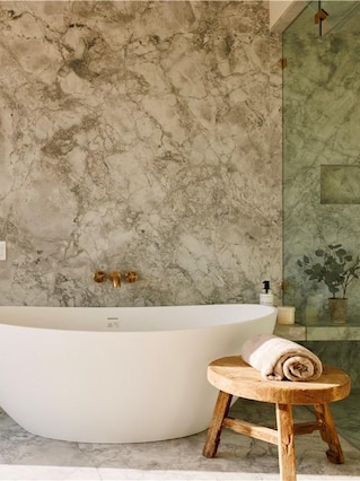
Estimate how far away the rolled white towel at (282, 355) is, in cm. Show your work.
Opposite edges: (242, 347), (321, 374)
True size ≈ 34.0 cm
Apparent size = sqrt((321 - 242)^2 + (374 - 347)^2) = 83 px
Focal length ≈ 520 px
Depth = focal length * true size / apparent size = 520 * 34.0 / 83 = 213.0 cm
